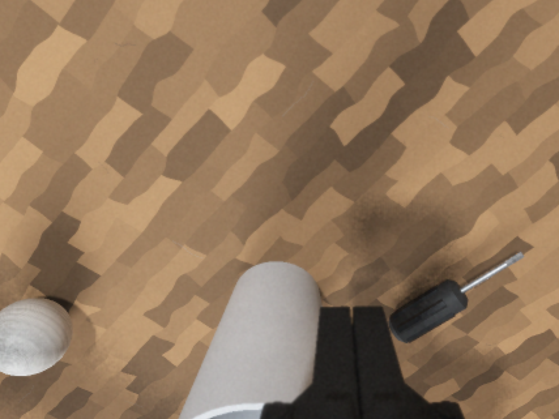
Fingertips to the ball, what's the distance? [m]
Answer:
Something like 0.176 m.
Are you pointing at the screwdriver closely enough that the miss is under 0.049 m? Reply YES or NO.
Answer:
NO
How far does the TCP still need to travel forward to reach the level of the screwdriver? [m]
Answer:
Around 0.074 m forward.
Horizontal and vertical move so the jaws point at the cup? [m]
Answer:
0.037 m left and 0.028 m down in the tool frame.
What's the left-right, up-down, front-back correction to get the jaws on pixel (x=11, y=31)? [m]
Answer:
0.141 m left, 0.084 m up and 0.086 m forward in the gripper frame.
